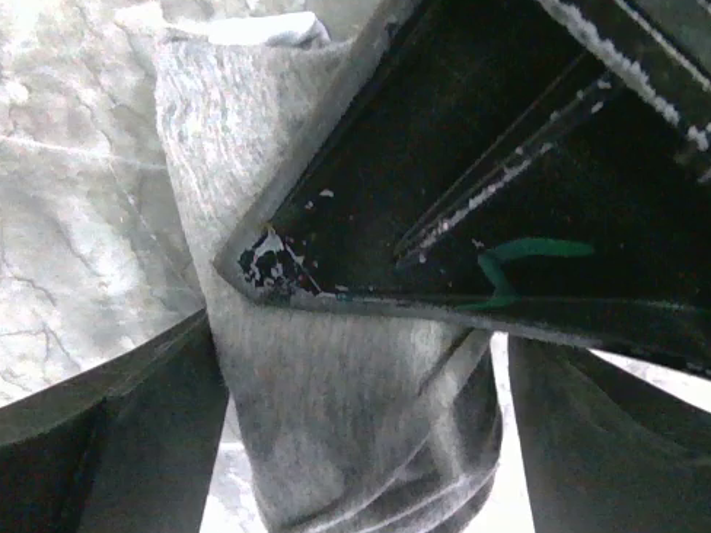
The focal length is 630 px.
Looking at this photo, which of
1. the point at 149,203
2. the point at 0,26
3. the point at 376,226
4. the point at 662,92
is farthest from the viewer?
the point at 149,203

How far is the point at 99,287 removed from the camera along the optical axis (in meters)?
0.145

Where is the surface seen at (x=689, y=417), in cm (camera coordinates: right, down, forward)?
(4.3, 2.0, 8.0)

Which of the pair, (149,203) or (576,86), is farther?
(149,203)

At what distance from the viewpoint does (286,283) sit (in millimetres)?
112

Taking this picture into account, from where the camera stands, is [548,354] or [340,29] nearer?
[548,354]

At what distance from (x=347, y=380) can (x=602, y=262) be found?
0.055m

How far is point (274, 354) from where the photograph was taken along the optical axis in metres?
0.123

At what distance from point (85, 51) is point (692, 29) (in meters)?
0.107

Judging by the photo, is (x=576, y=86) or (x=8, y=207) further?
(x=8, y=207)

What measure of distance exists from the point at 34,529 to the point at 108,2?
3.61 inches

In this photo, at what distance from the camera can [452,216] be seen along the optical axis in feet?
0.289

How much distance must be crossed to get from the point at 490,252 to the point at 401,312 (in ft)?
0.066

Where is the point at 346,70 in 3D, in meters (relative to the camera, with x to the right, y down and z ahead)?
(-0.001, -0.025, 0.079)

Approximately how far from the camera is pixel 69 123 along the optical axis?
0.415 ft

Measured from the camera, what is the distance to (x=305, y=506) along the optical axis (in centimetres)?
12.6

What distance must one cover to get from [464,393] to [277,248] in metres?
0.047

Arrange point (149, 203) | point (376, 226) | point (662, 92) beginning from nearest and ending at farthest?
1. point (662, 92)
2. point (376, 226)
3. point (149, 203)

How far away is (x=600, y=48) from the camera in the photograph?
59 millimetres

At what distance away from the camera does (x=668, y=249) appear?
8.0cm

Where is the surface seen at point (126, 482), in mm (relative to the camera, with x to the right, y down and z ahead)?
(-32, 30, 92)

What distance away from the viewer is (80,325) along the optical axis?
0.486 ft

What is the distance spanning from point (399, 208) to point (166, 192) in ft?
0.220
